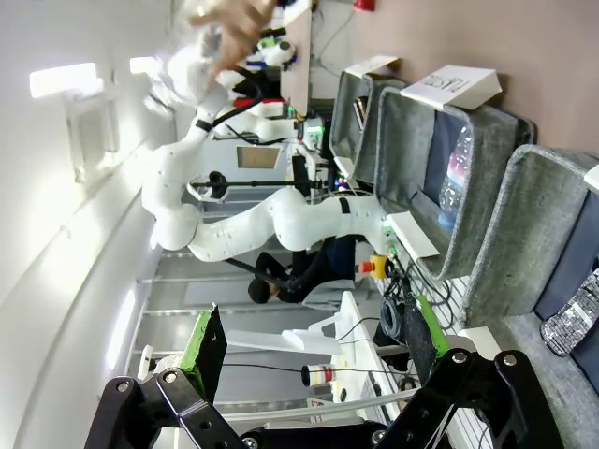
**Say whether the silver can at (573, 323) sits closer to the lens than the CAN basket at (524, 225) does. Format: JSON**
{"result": true}

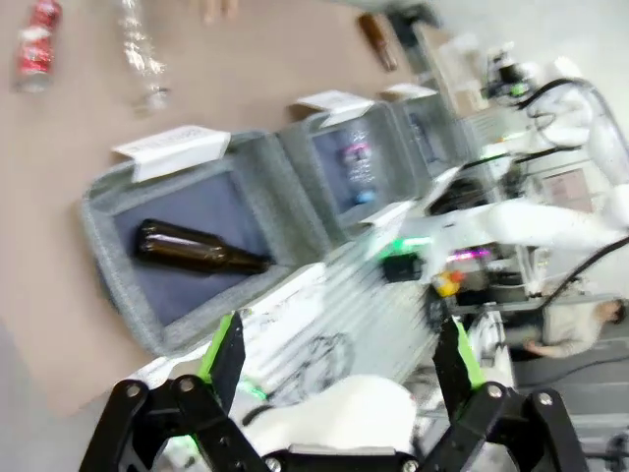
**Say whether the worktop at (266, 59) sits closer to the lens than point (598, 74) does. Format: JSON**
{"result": true}

